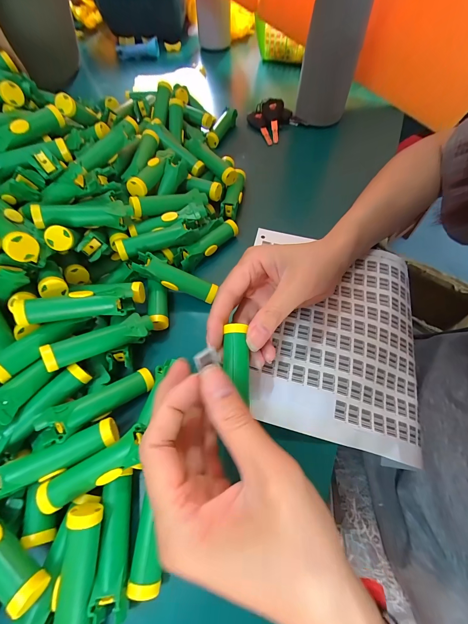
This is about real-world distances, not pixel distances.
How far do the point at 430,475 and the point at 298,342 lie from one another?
193 millimetres

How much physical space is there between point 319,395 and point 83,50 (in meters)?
0.93

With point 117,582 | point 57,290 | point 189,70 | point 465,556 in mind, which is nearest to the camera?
point 117,582

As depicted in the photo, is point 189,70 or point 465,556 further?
point 189,70

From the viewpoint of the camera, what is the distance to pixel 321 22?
1.102 feet

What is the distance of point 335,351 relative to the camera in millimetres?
242

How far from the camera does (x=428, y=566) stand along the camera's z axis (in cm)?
25.0

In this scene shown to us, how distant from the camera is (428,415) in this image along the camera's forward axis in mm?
294

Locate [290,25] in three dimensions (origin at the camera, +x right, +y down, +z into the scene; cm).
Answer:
(8.4, -43.1, 40.6)

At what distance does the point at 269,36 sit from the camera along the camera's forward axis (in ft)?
1.67

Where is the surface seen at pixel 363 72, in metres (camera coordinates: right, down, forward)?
(0.192, -0.355, 0.400)

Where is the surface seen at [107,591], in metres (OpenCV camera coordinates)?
(-0.075, 0.164, 0.159)

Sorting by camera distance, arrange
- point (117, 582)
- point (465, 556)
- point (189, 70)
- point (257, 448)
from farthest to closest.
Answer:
1. point (189, 70)
2. point (465, 556)
3. point (117, 582)
4. point (257, 448)

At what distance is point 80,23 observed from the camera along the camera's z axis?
633 millimetres

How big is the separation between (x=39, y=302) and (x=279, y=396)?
0.20 meters

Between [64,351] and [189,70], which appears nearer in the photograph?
[64,351]

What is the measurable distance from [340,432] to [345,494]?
0.14 meters

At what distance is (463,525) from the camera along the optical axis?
24.9 cm

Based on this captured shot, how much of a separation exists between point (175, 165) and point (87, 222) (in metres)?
0.11

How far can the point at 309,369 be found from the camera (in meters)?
0.23

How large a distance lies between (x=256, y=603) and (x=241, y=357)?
0.12m

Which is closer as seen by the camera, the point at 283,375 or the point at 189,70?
the point at 283,375

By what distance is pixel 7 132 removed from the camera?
247 millimetres
